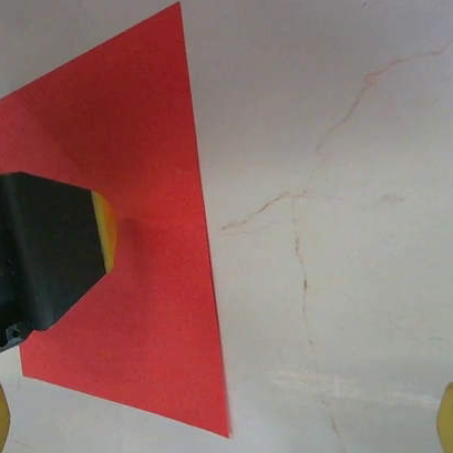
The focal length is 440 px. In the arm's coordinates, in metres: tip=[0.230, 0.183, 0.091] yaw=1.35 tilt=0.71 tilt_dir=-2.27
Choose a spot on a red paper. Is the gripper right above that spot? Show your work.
Red paper: at (104, 124)
Going straight down, the gripper lands at: (358, 314)
Offset right in the picture ~ -0.138 m
Offset up in the picture ~ 0.076 m
Picture right, in the arm's axes = (cos(yaw), sin(yaw)) = (cos(1.35), sin(1.35)) = (0.219, 0.976)
Picture up, in the arm's axes = (-sin(yaw), cos(yaw)) = (-0.976, 0.219)
Move = offset right * picture right + offset up * picture up = -0.138 * (0.219, 0.976) + 0.076 * (-0.976, 0.219) = (-0.104, -0.118) m
Goal = tip + move = (0.230, 0.183) + (-0.104, -0.118) = (0.126, 0.065) m
Distance to move = sqrt((-0.104)**2 + (-0.118)**2) = 0.157 m
Lined up (within 0.02 m)? 0.157 >= 0.02, so no
